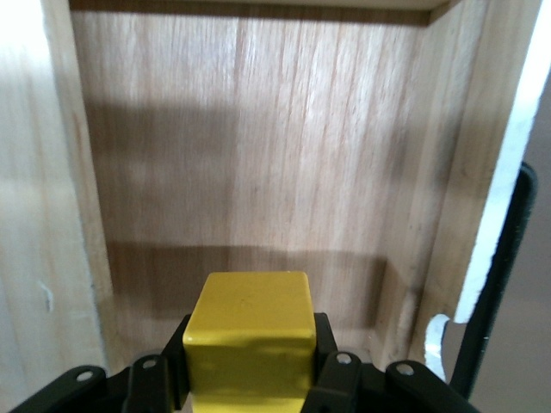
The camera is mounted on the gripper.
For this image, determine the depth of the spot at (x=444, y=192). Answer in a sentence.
That's 15.1 centimeters.
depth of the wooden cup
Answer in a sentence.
This photo doesn't show any wooden cup.
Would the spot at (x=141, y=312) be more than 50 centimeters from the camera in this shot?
nope
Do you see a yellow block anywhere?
yep
